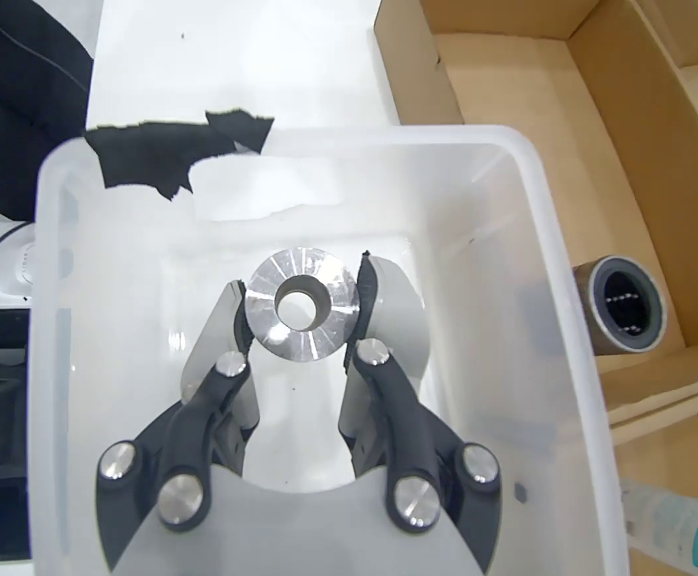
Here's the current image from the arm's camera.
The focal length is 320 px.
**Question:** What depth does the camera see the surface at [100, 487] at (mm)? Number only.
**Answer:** 58

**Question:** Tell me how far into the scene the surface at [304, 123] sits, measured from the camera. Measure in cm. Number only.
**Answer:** 23.1

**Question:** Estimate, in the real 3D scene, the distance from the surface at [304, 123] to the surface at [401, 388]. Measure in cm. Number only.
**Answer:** 21.6

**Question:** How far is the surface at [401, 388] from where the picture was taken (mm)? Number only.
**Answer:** 82

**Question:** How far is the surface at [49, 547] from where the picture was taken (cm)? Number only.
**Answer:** 7.9

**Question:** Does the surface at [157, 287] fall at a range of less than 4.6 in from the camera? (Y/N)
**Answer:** N

